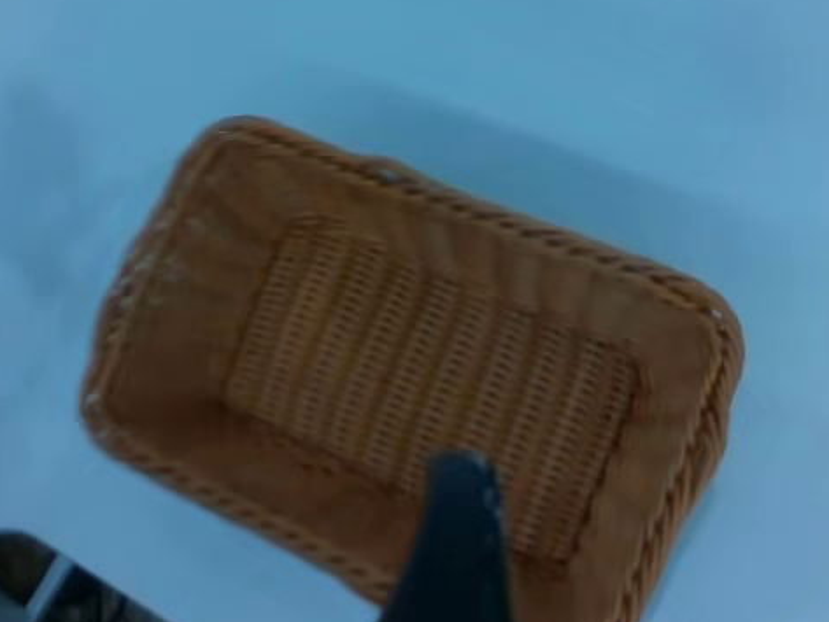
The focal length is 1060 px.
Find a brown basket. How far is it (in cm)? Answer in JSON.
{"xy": [412, 367], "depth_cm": 63.4}
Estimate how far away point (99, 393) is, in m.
0.58
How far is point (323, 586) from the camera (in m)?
0.64
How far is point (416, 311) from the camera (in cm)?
64.3
